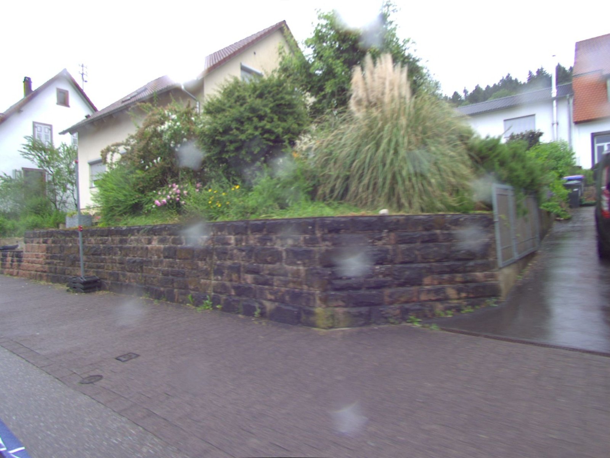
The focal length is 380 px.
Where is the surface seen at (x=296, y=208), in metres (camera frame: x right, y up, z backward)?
(-0.15, 0.34, -6.27)

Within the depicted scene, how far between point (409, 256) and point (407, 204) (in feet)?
4.58

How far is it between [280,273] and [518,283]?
3.86 metres

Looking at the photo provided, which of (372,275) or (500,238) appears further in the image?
(500,238)

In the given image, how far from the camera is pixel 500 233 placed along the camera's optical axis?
5.68 m

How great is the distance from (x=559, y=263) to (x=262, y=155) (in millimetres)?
6035

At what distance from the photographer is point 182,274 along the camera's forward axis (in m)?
6.82

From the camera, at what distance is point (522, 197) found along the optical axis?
656 cm

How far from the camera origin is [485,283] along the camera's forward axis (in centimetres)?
560

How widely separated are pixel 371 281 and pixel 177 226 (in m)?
3.79

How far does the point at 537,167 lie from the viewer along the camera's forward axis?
665 centimetres

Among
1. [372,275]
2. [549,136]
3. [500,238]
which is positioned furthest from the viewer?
[549,136]

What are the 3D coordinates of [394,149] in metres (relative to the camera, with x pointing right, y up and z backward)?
(1.42, 1.23, -6.13)

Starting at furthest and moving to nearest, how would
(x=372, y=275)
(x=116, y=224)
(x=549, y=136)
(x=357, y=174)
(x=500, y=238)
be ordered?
1. (x=549, y=136)
2. (x=116, y=224)
3. (x=357, y=174)
4. (x=500, y=238)
5. (x=372, y=275)

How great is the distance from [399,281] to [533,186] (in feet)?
12.3

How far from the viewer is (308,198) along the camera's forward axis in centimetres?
633

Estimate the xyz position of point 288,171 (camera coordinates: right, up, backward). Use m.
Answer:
(-0.29, 0.96, -6.55)

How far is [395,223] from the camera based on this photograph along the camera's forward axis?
209 inches

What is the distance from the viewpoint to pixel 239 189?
24.8 feet

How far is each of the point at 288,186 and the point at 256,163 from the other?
77.8 inches

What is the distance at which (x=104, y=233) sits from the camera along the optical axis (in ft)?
28.4

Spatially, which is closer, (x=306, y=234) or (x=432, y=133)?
(x=306, y=234)

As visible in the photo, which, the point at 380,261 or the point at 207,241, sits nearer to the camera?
the point at 380,261
